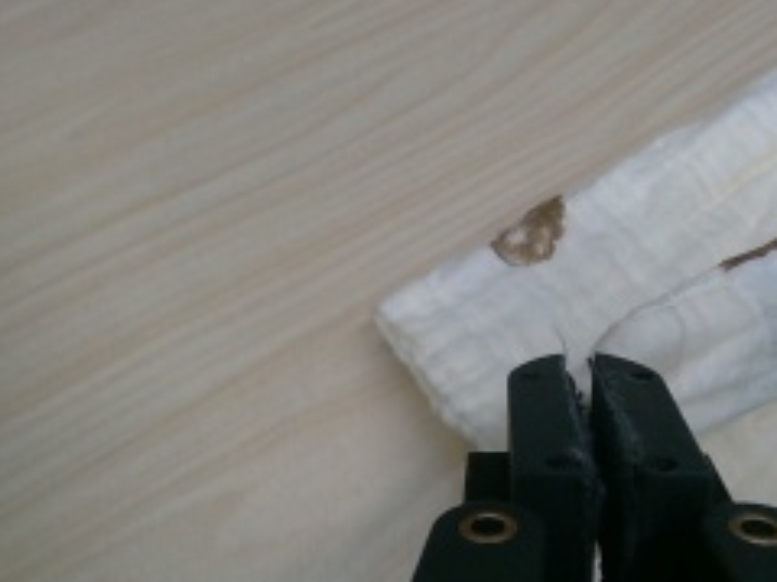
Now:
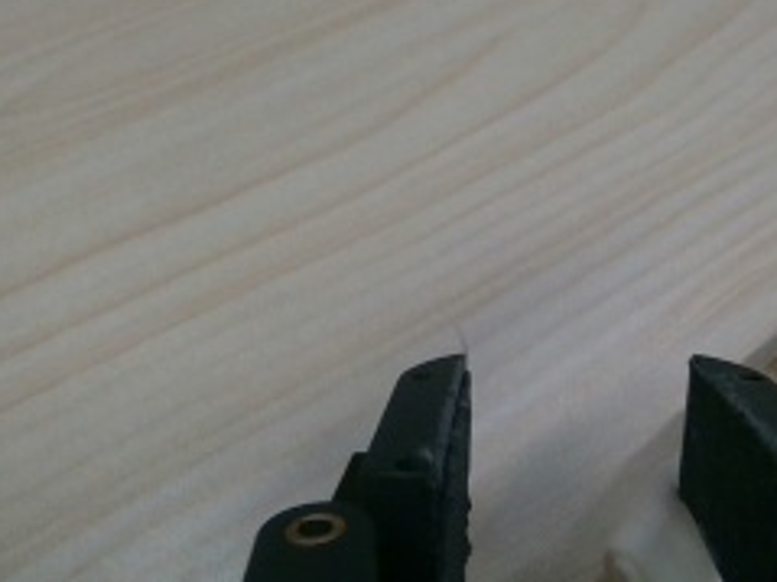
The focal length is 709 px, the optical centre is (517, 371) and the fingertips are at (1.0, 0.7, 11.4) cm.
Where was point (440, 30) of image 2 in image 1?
[357, 69]
